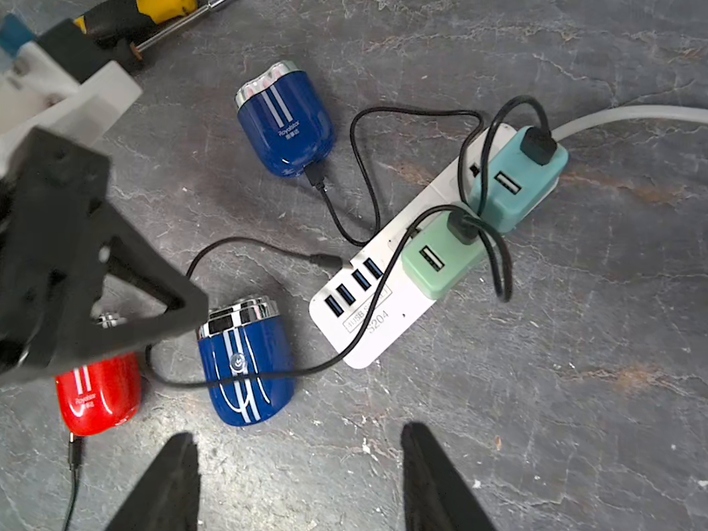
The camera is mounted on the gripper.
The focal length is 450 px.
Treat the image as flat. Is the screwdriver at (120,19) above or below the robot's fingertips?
above
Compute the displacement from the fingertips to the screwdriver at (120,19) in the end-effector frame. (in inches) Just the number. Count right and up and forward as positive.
-5.6, 2.3, 12.6
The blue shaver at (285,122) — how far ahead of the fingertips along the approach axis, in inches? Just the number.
9.1
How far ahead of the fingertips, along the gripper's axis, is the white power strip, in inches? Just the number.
5.9
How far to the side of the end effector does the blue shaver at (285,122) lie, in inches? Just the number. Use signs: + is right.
-0.3
